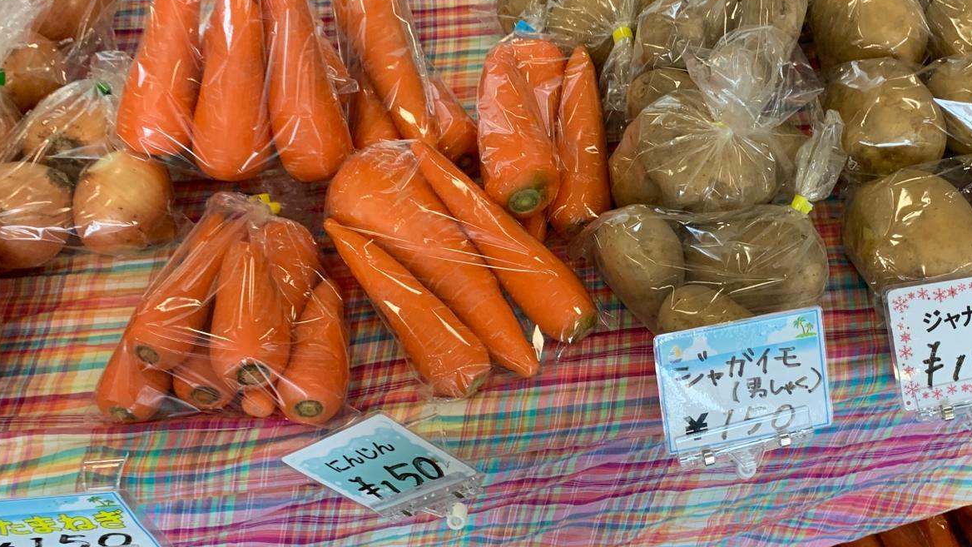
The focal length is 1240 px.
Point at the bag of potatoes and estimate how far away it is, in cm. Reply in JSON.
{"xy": [722, 249], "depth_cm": 77.7}
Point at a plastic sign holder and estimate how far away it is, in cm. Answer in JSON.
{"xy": [52, 527], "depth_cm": 73.6}
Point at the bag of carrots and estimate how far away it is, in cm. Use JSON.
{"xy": [236, 44], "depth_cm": 82.8}
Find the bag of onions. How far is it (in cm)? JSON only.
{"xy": [71, 179], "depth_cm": 80.5}
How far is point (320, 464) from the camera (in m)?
0.735
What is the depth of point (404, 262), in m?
0.785
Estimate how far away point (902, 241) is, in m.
0.779
